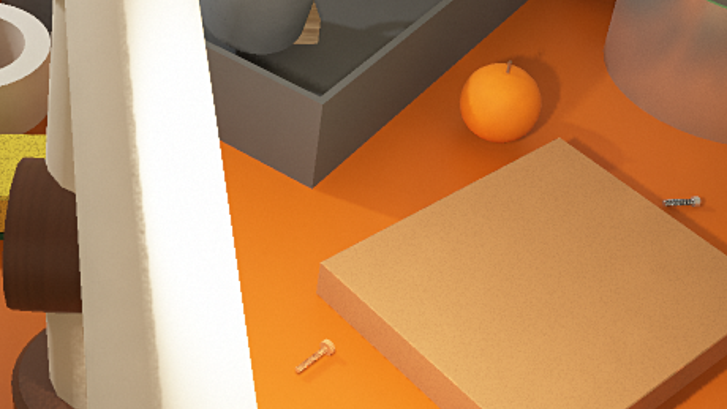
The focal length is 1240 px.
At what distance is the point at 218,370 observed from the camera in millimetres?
419

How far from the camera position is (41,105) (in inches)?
34.79

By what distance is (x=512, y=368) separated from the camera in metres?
0.73

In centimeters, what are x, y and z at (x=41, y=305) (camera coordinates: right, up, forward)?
(-15.5, -4.9, 59.6)

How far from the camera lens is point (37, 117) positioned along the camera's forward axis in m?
0.88

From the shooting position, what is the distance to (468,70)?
1005 millimetres

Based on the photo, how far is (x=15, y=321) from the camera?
0.75 m

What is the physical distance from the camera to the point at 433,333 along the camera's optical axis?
2.436ft

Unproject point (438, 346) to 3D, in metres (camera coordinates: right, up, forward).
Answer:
(0.044, -0.084, 0.735)

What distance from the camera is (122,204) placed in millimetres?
451
